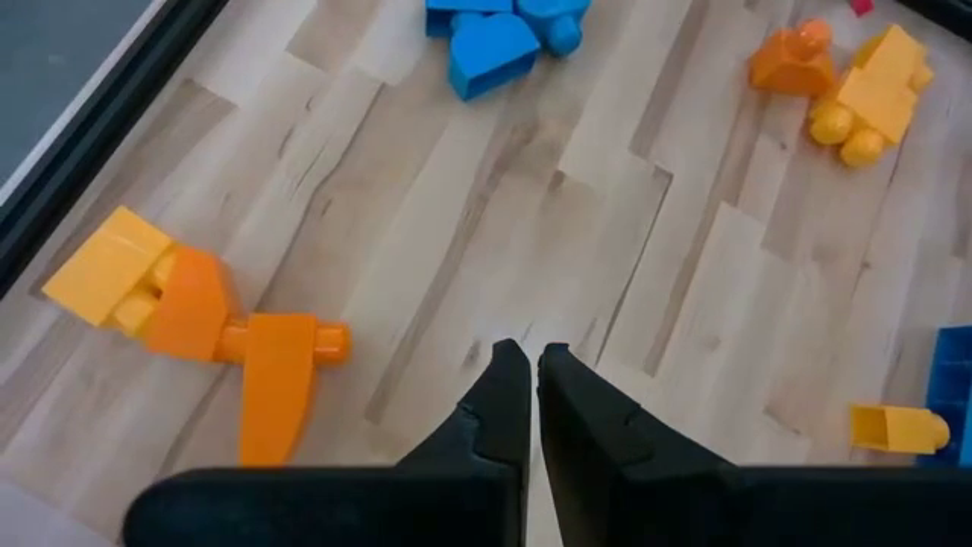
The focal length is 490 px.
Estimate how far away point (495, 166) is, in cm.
36.8
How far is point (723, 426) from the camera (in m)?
0.36
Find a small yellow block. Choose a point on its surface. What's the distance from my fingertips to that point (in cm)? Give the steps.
Where the fingertips would meet: pixel (535, 364), depth ≈ 11.0 cm
Small yellow block: pixel (107, 272), depth ≈ 28.3 cm
Forward = object depth - fingertip depth = 28.3 - 11.0 = 17.3 cm
Right of the fingertips ≈ -23.3 cm
Down from the fingertips ≈ -2.2 cm
Distance = sqrt(forward^2 + right^2 + down^2) = sqrt(17.3^2 + (-23.3)^2 + (-2.2)^2) = 29.1 cm
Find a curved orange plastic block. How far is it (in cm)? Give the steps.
Position in the image: (198, 303)
Edge pixels: (177, 358), (215, 255)
Span in the image = sqrt((215 - 177)^2 + (358 - 255)^2) = 110 px
Actual span ≈ 6.3 cm
Distance = focal length * actual span / span in the image = 490 * 6.3 / 110 = 28.1 cm
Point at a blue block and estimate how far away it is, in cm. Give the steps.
Position in the image: (494, 47)
Edge pixels: (451, 56), (536, 56)
Span in the image = 536 - 451 = 85 px
Actual span ≈ 6.5 cm
Distance = focal length * actual span / span in the image = 490 * 6.5 / 85 = 37.5 cm
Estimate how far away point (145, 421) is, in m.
0.30
